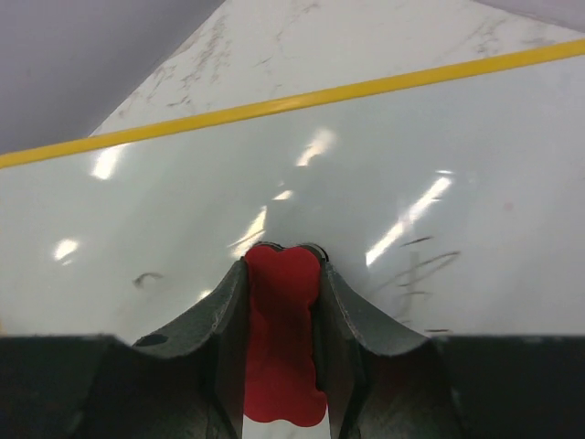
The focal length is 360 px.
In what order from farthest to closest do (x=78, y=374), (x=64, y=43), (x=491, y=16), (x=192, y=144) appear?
(x=64, y=43) → (x=491, y=16) → (x=192, y=144) → (x=78, y=374)

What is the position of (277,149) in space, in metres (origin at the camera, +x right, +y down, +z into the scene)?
(-0.005, -0.029, 0.146)

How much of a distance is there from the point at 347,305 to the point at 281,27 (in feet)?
1.153

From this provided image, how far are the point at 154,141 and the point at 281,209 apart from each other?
0.058m

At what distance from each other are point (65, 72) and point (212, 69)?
6.47 inches

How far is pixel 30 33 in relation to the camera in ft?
1.123

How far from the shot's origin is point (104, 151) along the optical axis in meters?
0.147

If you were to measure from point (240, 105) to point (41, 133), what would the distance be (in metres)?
0.239

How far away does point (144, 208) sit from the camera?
156 mm

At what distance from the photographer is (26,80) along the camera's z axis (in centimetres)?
36.0

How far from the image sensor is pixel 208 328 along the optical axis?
0.080 metres

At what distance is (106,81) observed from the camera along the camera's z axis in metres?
0.420

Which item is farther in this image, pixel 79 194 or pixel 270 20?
pixel 270 20

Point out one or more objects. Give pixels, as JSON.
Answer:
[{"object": "red eraser", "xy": [279, 347]}]

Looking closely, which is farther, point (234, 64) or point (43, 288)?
point (234, 64)

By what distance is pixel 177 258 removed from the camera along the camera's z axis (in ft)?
0.529

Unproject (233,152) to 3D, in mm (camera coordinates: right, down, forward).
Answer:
(-24, -28, 148)

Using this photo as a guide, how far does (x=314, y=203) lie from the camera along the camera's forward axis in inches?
5.86
